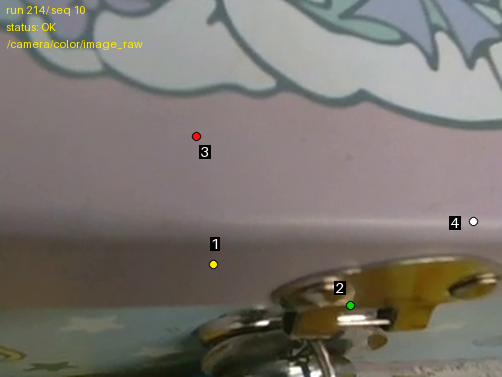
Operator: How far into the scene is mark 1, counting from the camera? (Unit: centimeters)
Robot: Around 5 centimetres
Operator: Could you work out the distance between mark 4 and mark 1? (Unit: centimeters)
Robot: Around 2 centimetres
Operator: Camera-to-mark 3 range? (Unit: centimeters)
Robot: Around 5 centimetres
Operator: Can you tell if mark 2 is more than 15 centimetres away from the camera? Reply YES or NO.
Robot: NO
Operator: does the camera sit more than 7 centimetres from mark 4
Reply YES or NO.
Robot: NO
